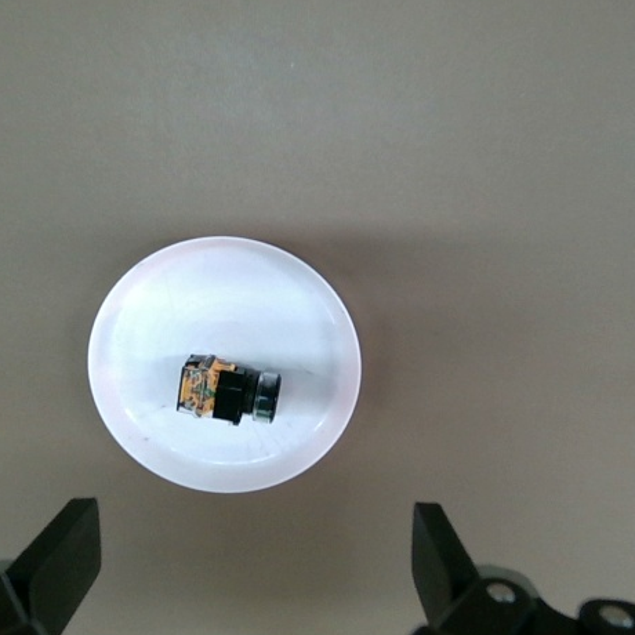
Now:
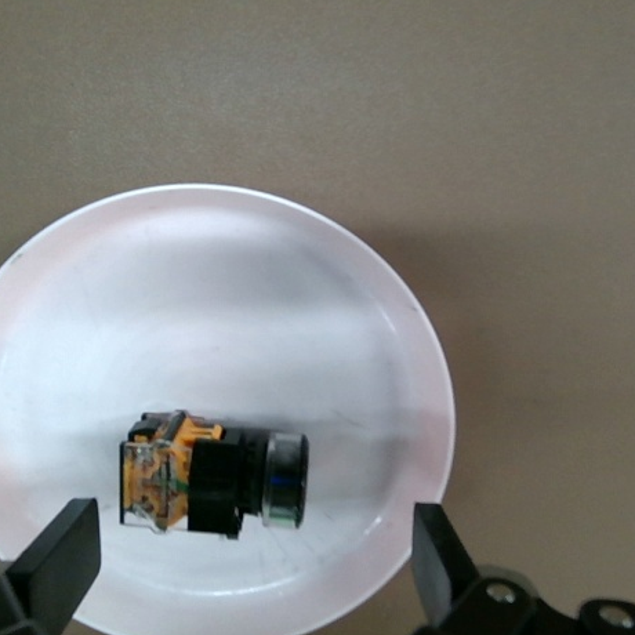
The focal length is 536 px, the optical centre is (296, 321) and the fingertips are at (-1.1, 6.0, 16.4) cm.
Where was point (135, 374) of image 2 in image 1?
[189, 332]
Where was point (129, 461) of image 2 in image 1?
[185, 377]
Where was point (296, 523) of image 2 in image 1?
[270, 420]
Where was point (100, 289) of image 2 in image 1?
[175, 284]
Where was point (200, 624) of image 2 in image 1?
[213, 476]
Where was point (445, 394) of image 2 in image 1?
[356, 359]
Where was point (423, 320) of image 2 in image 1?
[347, 319]
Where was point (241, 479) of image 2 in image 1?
[243, 393]
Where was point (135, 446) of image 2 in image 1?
[190, 369]
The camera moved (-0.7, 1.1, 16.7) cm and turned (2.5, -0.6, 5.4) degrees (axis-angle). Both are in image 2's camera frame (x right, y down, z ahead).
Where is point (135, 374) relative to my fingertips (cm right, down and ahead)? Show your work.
In image 1: (189, 332)
Lens distortion: small
With the camera's turn undone = (189, 332) rotated by (-2.5, 0.6, -5.4) degrees = (197, 365)
Disparity in x = 197 − 135 = 62 px
Pixels from centre = 197 − 296 = -99 px
Depth = (focal length × move right − pixels from centre × move ahead) ÷ disparity = (536 × (-0.7) − (-99) × 16.7) ÷ 62 = (-375.2 − (-1653.3)) ÷ 62 = 1278.1 ÷ 62 = 20.6 cm
Right of the camera = (x − centre x) × depth ÷ focal length = (135 − 296) × 20.6 ÷ 536 = -6.2 cm
Down from the camera = (y − centre y) × depth ÷ focal length = (374 − 321) × 20.6 ÷ 536 = 2.0 cm
Offset = (right, down, depth) − fingertips = (-6.2, 2.0, 20.6) − (-1.1, 6.0, 16.4) = (-5.1, -4.0, 4.2) cm
Between the fingers? no
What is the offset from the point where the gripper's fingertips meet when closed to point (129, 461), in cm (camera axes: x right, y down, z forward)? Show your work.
In image 1: (185, 377)
Lens distortion: small
With the camera's turn undone = (185, 377) rotated by (-2.5, 0.6, -5.4) degrees = (197, 411)
Disparity in x = 197 − 129 = 68 px
Pixels from centre = 197 − 296 = -99 px
Depth = (focal length × move right − pixels from centre × move ahead) ÷ disparity = (536 × (-0.7) − (-99) × 16.7) ÷ 68 = (-375.2 − (-1653.3)) ÷ 68 = 1278.1 ÷ 68 = 18.8 cm
Right of the camera = (x − centre x) × depth ÷ focal length = (129 − 296) × 18.8 ÷ 536 = -5.9 cm
Down from the camera = (y − centre y) × depth ÷ focal length = (461 − 321) × 18.8 ÷ 536 = 4.9 cm
Offset = (right, down, depth) − fingertips = (-5.9, 4.9, 18.8) − (-1.1, 6.0, 16.4) = (-4.8, -1.1, 2.4) cm
Between the fingers? no
